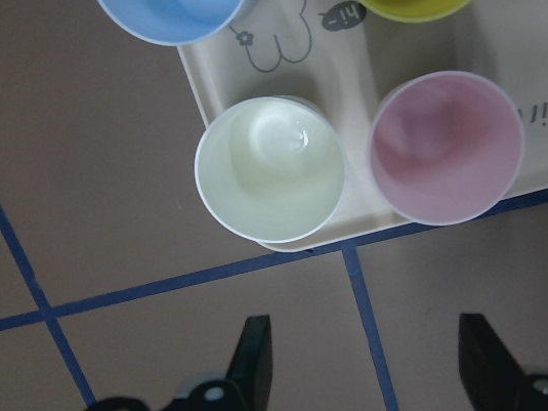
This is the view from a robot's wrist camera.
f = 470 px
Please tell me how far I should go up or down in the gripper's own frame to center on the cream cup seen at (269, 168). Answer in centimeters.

Up 3.8 centimeters.

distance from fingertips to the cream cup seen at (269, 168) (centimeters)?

Roughly 17.9 centimeters.

